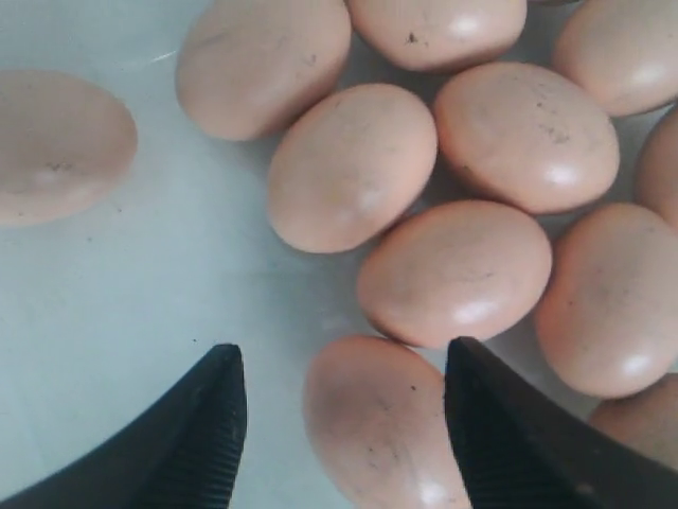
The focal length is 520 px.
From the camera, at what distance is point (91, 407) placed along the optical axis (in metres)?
0.17

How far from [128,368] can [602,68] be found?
0.580 feet

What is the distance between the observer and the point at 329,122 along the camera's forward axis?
144 millimetres

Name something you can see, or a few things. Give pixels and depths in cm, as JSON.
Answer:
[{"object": "speckled egg", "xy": [525, 135], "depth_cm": 14.5}, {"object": "brown eggs", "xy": [380, 429], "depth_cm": 13.2}]

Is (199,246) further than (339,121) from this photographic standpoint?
Yes

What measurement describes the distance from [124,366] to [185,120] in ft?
0.28

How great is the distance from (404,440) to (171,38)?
152 millimetres

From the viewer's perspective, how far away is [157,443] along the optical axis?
0.255ft

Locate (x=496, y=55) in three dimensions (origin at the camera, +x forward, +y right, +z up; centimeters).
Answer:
(16.0, 4.8, 5.4)

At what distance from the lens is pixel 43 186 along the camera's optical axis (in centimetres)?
13.7

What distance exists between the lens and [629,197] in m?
0.18

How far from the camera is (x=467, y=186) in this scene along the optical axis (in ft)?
0.53

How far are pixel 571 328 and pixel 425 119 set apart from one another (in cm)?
7.2

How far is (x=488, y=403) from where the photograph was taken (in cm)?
9.1

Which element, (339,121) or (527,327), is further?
(527,327)

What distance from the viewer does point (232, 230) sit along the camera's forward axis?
183 mm

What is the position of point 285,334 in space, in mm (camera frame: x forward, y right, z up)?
(182, -18, -35)
